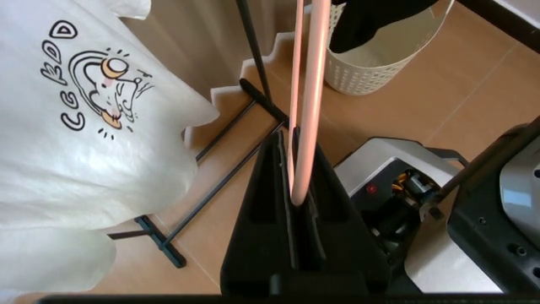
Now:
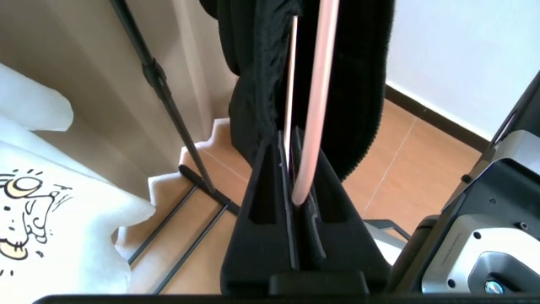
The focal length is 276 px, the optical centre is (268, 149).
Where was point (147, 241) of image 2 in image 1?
[209, 146]
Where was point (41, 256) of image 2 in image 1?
[131, 131]
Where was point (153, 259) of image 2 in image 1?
[215, 162]
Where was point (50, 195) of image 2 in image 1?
[134, 81]
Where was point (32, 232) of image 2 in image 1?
[123, 111]
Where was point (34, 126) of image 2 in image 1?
[119, 11]
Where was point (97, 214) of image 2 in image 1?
[170, 107]
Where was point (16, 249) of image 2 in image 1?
[113, 120]
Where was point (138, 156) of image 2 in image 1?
[204, 63]
